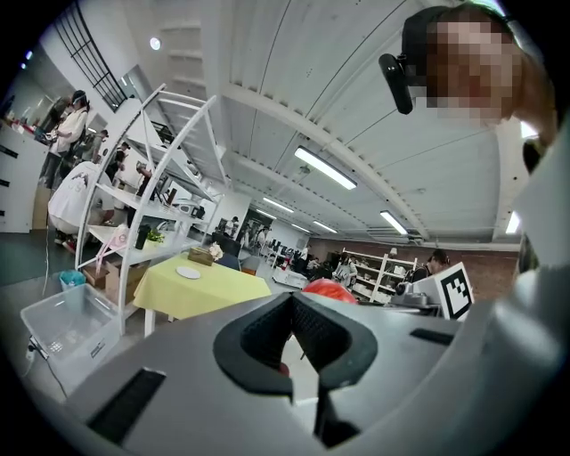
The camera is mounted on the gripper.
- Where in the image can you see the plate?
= (188,272)
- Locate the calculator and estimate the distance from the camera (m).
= Not visible
